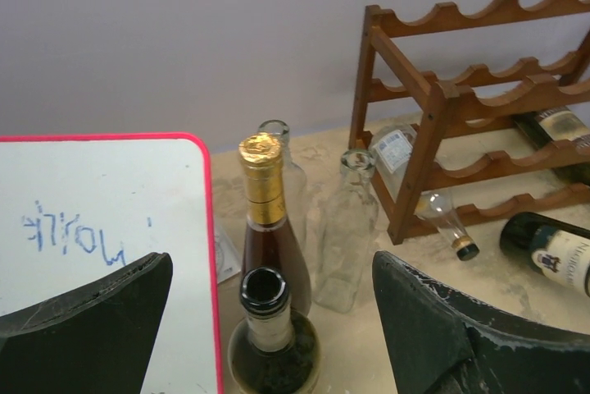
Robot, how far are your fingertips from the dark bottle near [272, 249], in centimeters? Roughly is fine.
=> 13 centimeters
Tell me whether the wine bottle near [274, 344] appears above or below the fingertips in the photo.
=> below
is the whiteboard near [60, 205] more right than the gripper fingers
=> nope
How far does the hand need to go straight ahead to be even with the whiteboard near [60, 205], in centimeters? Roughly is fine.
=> 15 centimeters
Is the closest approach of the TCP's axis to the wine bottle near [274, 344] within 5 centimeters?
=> nope
